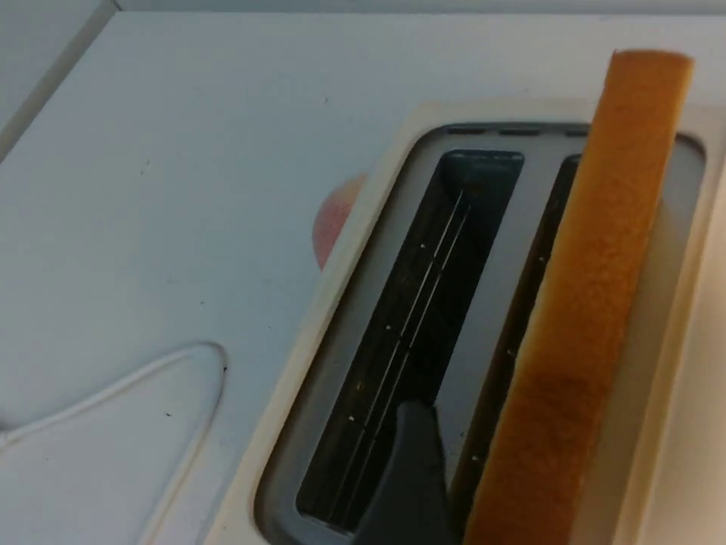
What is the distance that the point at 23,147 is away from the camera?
0.754 metres

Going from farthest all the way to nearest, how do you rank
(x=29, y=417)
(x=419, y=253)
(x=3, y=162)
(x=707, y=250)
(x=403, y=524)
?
1. (x=3, y=162)
2. (x=29, y=417)
3. (x=419, y=253)
4. (x=707, y=250)
5. (x=403, y=524)

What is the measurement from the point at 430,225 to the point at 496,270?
0.124 feet

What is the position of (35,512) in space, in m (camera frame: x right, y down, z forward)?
(-0.225, 0.165, 0.461)

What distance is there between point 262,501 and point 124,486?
282mm

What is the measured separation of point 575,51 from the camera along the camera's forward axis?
49.4 centimetres

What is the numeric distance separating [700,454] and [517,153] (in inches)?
4.35

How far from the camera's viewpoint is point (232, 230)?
1.762ft

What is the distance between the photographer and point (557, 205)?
0.223m

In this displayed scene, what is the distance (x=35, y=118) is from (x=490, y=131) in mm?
687

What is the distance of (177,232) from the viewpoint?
564 millimetres

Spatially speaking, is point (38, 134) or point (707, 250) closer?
point (707, 250)

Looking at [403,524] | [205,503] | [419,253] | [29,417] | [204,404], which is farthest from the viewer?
[29,417]

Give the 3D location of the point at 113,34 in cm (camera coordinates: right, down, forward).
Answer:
(-29.9, -28.5, 81.9)

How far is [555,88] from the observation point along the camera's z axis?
18.96 inches

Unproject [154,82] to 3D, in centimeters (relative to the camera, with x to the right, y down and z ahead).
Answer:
(-21.8, -19.8, 71.5)

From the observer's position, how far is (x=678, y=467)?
17.4 cm

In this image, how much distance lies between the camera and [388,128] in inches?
20.83

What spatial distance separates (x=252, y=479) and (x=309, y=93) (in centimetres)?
44.5

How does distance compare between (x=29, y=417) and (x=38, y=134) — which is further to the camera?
(x=38, y=134)

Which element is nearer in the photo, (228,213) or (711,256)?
(711,256)

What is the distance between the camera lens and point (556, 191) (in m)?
0.225

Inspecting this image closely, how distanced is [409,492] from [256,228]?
0.454 metres
